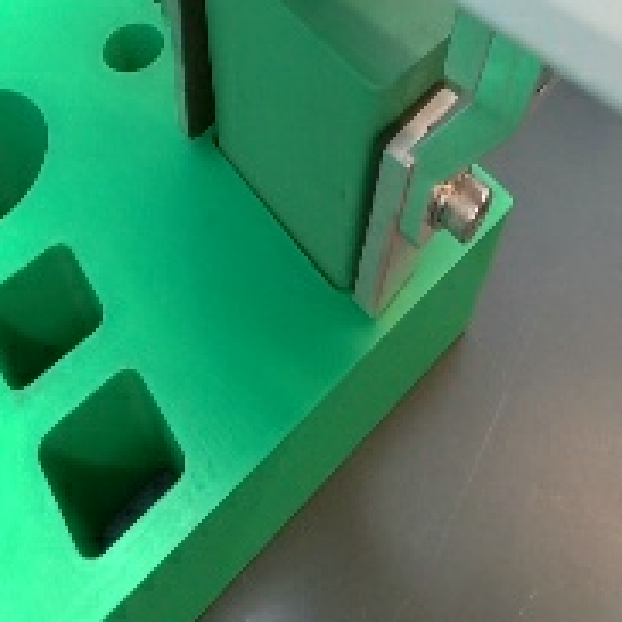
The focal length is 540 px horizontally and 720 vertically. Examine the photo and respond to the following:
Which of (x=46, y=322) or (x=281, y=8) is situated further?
(x=46, y=322)

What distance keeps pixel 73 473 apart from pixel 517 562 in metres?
0.13

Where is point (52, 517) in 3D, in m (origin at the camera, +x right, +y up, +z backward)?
(-0.057, -0.034, -0.112)

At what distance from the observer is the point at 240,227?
0.15 m

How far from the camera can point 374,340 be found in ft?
0.45

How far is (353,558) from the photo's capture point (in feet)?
0.53

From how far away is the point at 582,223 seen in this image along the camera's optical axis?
0.725 feet

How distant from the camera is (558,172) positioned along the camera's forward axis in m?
0.23

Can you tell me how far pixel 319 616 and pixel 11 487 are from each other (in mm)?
87

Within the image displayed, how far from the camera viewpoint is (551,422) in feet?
0.60

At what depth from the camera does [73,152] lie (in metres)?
0.16

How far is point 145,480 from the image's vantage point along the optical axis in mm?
164

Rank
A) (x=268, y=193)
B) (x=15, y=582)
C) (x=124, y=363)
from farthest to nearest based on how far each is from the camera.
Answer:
(x=268, y=193)
(x=124, y=363)
(x=15, y=582)

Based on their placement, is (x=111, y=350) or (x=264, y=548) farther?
(x=264, y=548)

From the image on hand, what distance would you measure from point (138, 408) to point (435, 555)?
0.09 meters

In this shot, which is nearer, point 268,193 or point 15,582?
point 15,582

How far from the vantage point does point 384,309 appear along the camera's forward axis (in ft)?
0.46

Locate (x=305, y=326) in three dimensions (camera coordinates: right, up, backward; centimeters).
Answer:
(-0.2, -0.3, -13.6)

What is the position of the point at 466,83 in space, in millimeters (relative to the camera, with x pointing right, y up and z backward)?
(27, 30, -97)

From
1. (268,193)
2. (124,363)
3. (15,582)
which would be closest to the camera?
(15,582)

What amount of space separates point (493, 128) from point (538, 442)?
108 mm

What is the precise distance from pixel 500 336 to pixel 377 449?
0.06 metres

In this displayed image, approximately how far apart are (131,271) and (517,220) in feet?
0.50
